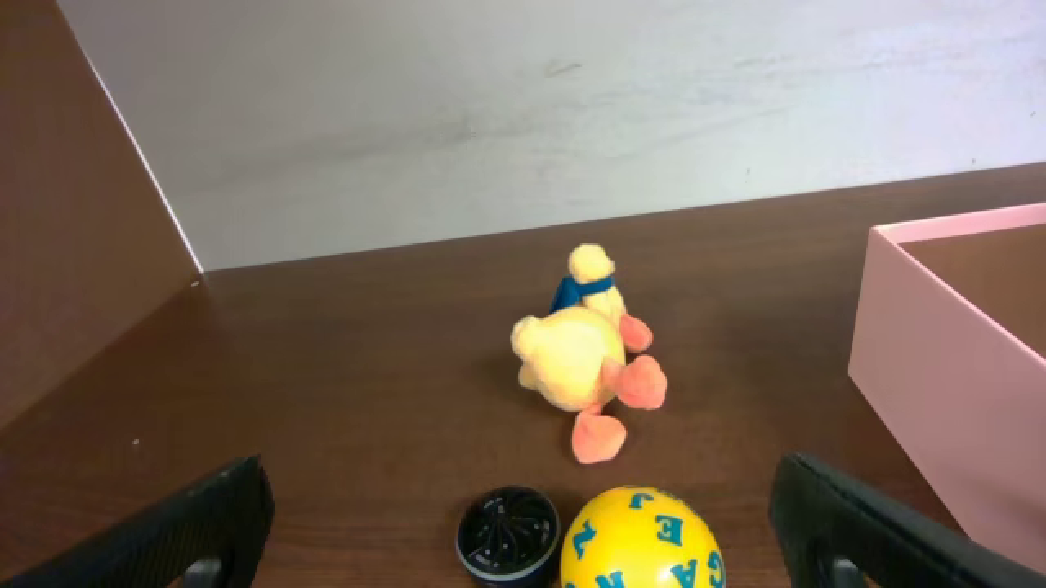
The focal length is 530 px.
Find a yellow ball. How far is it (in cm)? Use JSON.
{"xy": [641, 544], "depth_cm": 20.8}
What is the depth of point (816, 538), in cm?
8.2
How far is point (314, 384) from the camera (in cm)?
44.0
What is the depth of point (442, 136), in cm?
59.9
